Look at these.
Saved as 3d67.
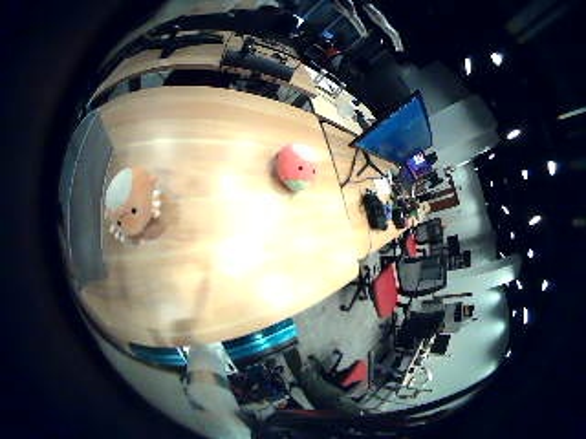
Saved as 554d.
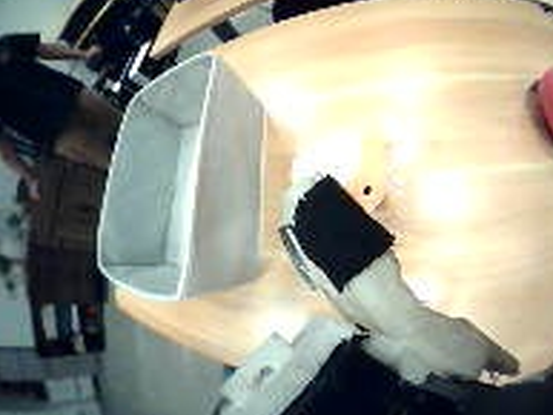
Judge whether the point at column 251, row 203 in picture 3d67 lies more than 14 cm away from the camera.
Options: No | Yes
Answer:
Yes
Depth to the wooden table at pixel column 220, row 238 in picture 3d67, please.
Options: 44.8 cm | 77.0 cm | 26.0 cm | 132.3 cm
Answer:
26.0 cm
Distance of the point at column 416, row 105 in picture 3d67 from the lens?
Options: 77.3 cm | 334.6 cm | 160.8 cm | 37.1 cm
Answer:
37.1 cm
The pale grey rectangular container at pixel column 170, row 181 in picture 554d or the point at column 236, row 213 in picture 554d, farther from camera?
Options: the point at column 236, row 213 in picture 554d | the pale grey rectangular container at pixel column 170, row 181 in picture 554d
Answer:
the pale grey rectangular container at pixel column 170, row 181 in picture 554d
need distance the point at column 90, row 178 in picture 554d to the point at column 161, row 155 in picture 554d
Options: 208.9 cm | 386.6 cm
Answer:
208.9 cm
